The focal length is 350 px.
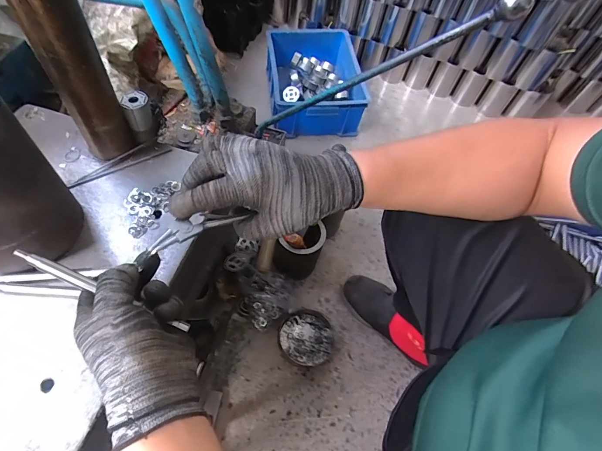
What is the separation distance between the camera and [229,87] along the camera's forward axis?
1328 millimetres

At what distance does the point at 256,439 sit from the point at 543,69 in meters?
1.328

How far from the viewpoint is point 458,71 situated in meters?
1.267

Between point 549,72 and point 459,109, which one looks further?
point 459,109

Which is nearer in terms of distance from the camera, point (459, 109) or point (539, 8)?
point (539, 8)

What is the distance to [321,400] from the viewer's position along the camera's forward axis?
0.762m

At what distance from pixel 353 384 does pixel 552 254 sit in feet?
1.549

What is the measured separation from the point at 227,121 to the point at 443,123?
1012 mm

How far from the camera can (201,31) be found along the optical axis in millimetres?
500

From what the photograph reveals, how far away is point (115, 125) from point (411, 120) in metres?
1.065

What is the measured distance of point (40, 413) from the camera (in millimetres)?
318

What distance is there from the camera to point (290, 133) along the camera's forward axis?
3.852 ft

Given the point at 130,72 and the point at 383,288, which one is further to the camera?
the point at 383,288

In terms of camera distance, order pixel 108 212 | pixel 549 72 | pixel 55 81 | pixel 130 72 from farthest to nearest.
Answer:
1. pixel 549 72
2. pixel 130 72
3. pixel 108 212
4. pixel 55 81

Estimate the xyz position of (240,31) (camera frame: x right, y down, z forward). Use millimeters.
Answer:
(-246, -772, 1363)

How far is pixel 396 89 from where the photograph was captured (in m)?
1.342

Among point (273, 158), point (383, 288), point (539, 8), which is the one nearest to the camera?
point (273, 158)

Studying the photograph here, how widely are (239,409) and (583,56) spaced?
4.871 feet

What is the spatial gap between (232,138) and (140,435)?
0.849 ft

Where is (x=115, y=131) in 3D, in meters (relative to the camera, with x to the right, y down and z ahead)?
(-0.262, -0.133, 0.466)

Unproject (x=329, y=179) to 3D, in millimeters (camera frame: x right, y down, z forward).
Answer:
(26, -44, 338)

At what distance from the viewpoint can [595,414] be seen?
24.3 cm

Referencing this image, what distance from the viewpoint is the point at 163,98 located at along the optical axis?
708 millimetres
